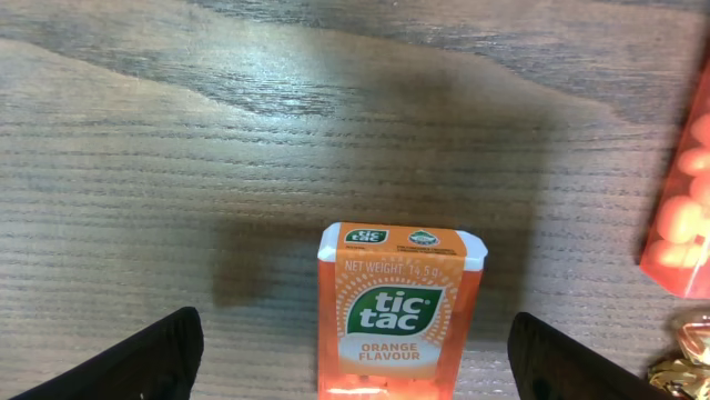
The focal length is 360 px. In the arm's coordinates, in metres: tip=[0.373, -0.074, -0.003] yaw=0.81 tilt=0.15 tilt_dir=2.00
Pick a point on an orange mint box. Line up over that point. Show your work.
Orange mint box: pixel (401, 311)
Spot straight below the gripper: (348, 334)
Error right in the image ≈ 0.014 m
Error up in the image ≈ 0.010 m
Image right, in the arm's axes = (cos(yaw), sin(yaw)) = (cos(0.81), sin(0.81)) = (0.689, 0.724)
Image up, in the arm's axes = (-sin(yaw), cos(yaw)) = (-0.724, 0.689)
Move = error right × image right + error up × image up = 0.014 × (0.689, 0.724) + 0.010 × (-0.724, 0.689) = (0.002, 0.017) m
Goal = tip + move = (0.373, -0.074) + (0.002, 0.017) = (0.375, -0.057) m
Length of the move = √(0.002² + 0.017²) = 0.017 m
Lined up to begin with (within 0.02 m)? 0.017 < 0.02, so yes
